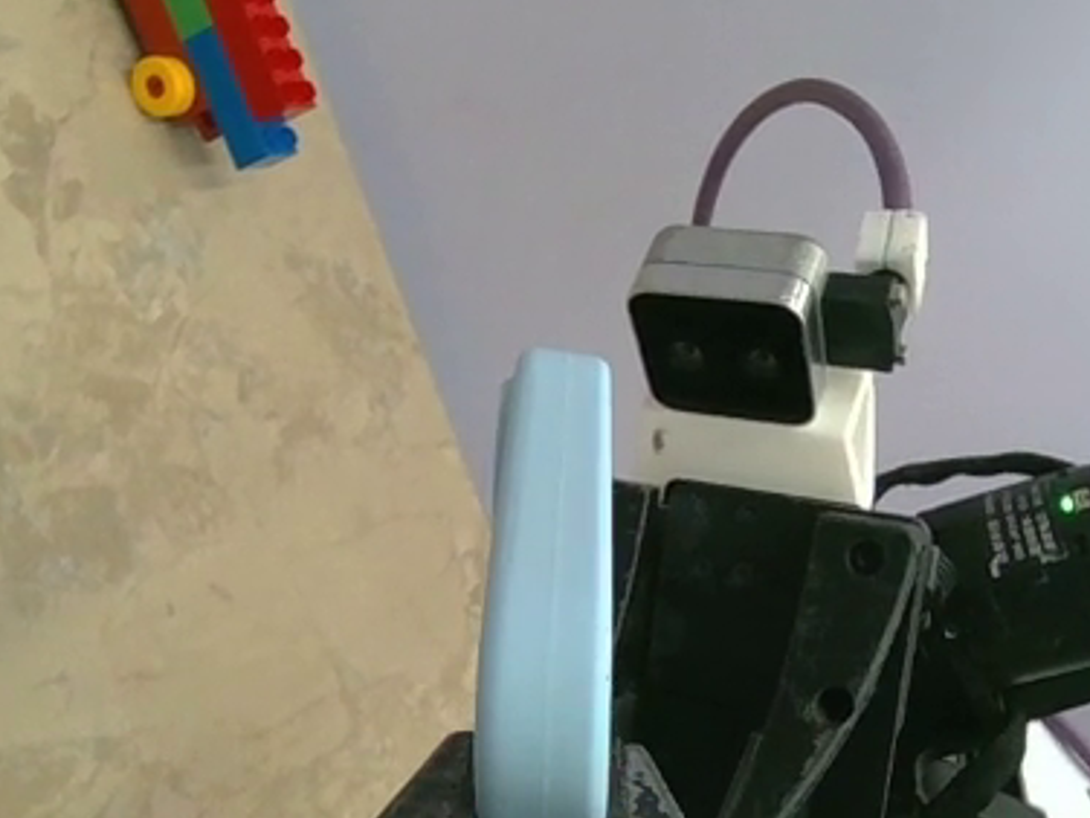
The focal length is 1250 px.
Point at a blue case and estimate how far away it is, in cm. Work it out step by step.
Location: (537, 668)
Edge pixels: (476, 795), (606, 797)
Size in pixels = √((606 - 476)² + (797 - 795)²) = 130 px
True size ≈ 1.2 cm
Depth = focal length × true size / size in pixels = 1250 × 1.2 / 130 = 11.5 cm
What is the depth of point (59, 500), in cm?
48.4
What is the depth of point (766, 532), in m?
0.290
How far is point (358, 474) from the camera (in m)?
0.694
